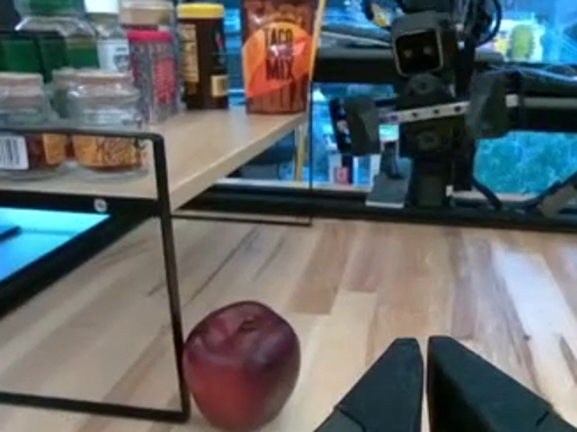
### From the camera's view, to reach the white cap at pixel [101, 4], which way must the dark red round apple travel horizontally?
Left

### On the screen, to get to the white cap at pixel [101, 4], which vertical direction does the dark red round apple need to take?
Up

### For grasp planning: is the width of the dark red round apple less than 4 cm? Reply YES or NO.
NO

